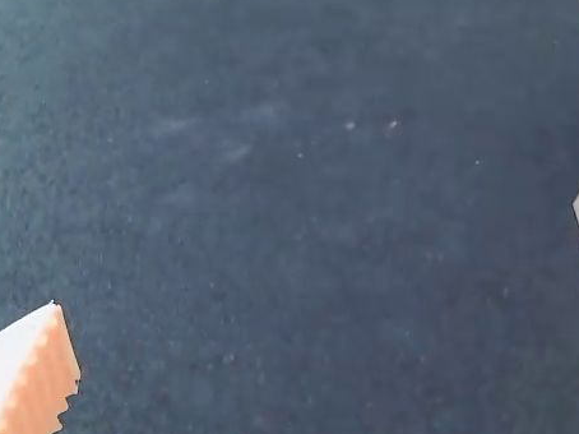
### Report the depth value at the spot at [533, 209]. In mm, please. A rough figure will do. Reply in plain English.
Roughly 391 mm from the viewpoint.

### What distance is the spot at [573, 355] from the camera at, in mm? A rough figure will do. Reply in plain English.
I'd say 353 mm.

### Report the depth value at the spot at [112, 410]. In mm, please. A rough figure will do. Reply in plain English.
Depth: 361 mm.

